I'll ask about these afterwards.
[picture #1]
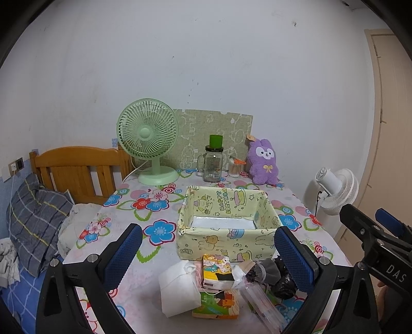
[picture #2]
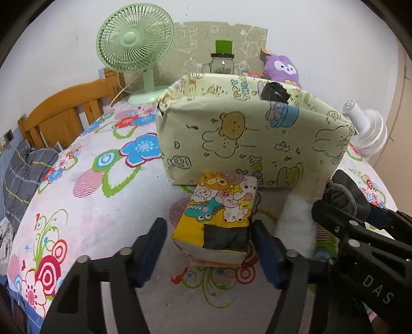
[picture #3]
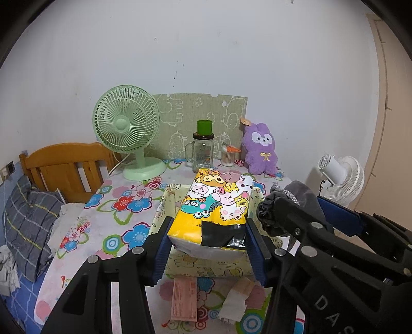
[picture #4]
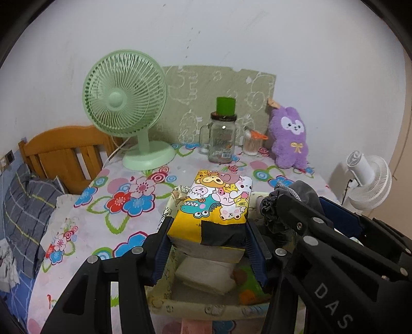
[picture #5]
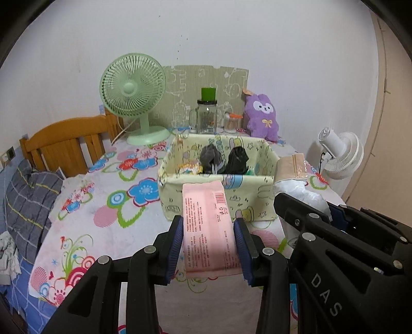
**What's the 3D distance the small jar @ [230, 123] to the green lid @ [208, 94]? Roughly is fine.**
About 163 mm.

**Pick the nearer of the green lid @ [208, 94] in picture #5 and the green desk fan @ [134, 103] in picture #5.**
The green desk fan.

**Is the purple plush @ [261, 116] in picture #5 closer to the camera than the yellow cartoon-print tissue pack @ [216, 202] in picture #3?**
No.

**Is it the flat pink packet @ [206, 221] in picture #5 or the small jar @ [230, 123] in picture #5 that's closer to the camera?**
The flat pink packet.

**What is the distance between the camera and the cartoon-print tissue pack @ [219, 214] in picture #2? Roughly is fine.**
About 111 mm.

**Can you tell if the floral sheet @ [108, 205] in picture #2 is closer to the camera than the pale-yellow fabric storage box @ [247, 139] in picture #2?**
No.

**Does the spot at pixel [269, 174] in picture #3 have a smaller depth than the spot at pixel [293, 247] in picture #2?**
No.

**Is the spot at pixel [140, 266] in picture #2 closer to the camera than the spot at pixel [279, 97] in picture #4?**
Yes.

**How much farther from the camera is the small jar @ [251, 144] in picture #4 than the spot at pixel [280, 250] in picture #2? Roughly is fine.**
415 mm.

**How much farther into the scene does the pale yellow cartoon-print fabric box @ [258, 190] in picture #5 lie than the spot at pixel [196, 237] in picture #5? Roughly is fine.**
About 107 mm.

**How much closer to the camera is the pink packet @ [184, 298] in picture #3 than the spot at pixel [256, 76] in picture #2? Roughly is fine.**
233 mm.

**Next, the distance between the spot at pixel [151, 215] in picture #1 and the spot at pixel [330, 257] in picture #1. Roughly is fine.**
About 509 mm.

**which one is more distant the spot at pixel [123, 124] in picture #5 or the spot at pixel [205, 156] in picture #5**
The spot at pixel [123, 124] in picture #5.

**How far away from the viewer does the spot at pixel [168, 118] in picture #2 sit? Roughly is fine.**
About 110 mm.

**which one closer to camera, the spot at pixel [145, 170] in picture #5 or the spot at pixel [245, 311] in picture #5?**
The spot at pixel [245, 311] in picture #5.

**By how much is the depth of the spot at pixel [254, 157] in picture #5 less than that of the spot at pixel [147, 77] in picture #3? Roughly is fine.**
157 mm.

